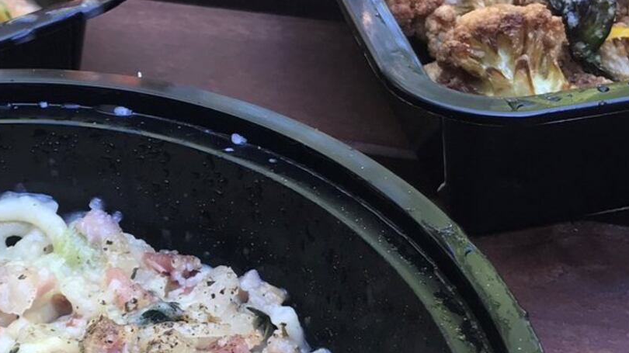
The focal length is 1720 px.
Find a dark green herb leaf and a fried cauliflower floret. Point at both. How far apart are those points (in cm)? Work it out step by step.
Dark green herb leaf: at (578, 5), depth ≈ 41.5 cm
Fried cauliflower floret: at (503, 49), depth ≈ 39.5 cm
Offset across the image ≈ 2.6 cm
Depth offset = 41.5 - 39.5 = 2.0 cm
Distance = √(offset across the image² + depth offset²) = √(2.6² + 2.0²) = 3.3 cm
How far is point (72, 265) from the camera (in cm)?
37.5
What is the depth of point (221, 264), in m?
0.380
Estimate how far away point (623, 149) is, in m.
0.384
